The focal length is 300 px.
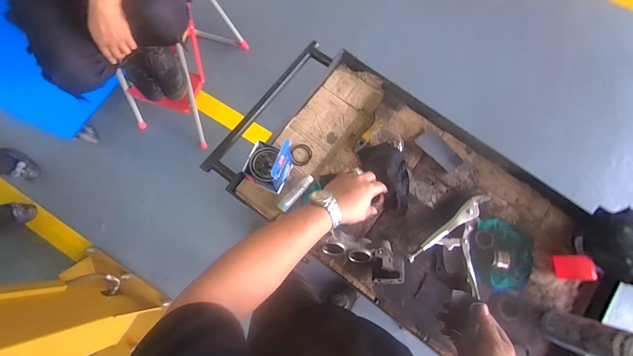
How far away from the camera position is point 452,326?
0.511m

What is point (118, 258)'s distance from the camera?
4.854 ft

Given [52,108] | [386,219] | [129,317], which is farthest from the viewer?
[52,108]

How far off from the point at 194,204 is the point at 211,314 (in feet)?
4.141

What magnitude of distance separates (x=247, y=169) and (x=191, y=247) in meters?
1.050

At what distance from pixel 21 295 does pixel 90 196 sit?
1.912ft

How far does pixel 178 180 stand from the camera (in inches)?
59.47

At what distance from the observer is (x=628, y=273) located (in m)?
0.572

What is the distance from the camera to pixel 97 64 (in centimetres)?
81.0

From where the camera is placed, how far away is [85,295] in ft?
4.050

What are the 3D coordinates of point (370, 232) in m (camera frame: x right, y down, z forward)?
(0.125, 0.125, 0.689)

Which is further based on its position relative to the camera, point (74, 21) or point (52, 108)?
point (52, 108)

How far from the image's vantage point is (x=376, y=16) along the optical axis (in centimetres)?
163.2

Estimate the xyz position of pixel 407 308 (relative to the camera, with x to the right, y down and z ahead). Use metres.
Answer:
(0.197, 0.283, 0.653)

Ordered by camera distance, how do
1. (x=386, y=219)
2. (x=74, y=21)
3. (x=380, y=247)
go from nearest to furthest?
(x=380, y=247)
(x=386, y=219)
(x=74, y=21)

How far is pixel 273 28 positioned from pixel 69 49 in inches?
42.05

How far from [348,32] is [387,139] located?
1194 mm

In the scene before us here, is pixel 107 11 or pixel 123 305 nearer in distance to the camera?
pixel 107 11

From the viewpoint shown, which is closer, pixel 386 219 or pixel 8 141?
pixel 386 219

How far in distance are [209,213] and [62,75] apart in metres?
0.860

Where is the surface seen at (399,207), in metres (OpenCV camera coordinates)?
(0.182, 0.063, 0.655)

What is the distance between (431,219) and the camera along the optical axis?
27.26 inches

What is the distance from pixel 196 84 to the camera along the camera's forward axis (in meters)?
1.411
